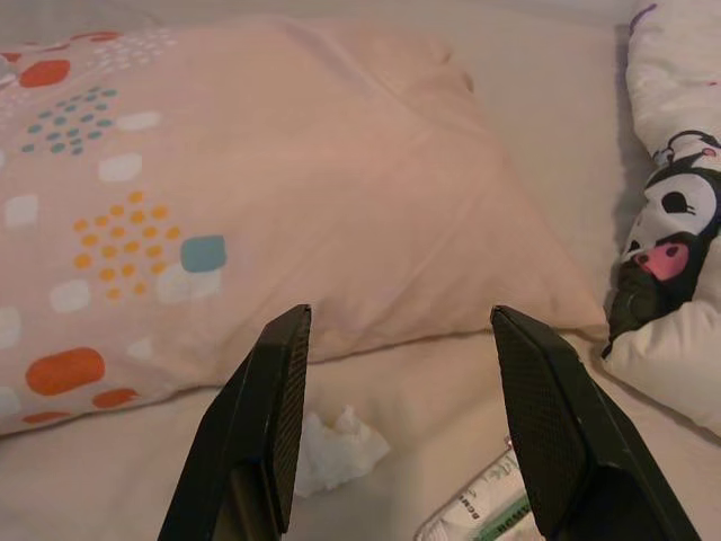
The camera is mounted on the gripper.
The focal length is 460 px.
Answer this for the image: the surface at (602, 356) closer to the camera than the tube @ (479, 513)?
No

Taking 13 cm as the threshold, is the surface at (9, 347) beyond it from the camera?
Yes

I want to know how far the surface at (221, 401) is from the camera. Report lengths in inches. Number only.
3

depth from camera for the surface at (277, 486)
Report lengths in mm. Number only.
71

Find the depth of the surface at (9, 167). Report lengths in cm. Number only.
26

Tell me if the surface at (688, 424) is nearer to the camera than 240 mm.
No

